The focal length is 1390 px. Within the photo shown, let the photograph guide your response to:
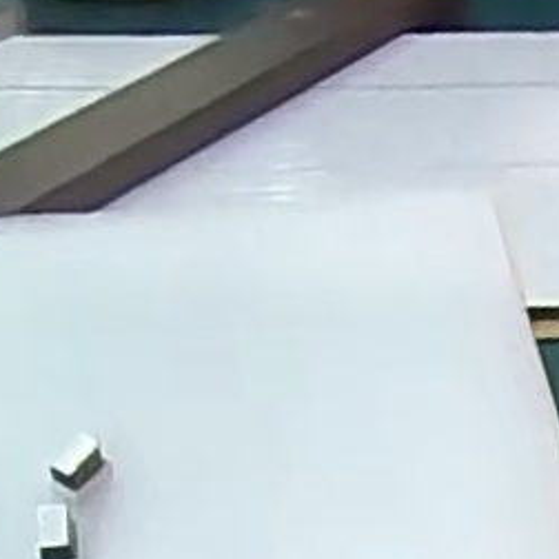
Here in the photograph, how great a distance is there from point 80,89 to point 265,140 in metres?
0.071

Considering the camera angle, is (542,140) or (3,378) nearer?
(3,378)

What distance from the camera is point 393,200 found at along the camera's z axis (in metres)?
0.414

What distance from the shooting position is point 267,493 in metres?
0.330

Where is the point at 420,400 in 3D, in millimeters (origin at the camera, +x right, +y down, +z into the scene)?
(35, 30, 348)

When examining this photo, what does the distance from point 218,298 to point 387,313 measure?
4.5 centimetres

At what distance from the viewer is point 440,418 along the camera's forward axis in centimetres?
34.3

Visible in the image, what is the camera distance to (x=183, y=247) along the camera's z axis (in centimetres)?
38.8

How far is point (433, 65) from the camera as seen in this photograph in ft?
1.574

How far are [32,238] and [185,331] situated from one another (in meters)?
0.059

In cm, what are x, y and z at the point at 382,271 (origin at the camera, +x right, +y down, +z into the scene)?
(2.8, -0.2, 38.4)

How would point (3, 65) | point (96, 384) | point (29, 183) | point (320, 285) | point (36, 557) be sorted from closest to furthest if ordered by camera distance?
point (36, 557) → point (96, 384) → point (320, 285) → point (29, 183) → point (3, 65)

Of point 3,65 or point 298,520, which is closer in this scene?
point 298,520

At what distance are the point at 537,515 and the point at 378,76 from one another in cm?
20.1

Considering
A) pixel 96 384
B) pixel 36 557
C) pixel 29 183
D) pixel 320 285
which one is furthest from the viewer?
pixel 29 183

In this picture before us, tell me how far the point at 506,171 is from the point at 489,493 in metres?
0.135

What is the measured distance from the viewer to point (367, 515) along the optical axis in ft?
1.064

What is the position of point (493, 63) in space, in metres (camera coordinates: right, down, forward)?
(0.074, -0.075, 0.482)

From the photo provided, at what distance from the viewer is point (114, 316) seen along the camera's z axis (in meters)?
0.362

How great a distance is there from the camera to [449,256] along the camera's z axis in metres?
0.395

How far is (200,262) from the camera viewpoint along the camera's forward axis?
0.381 m

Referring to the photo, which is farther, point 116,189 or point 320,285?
point 116,189

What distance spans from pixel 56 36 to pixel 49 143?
0.089m
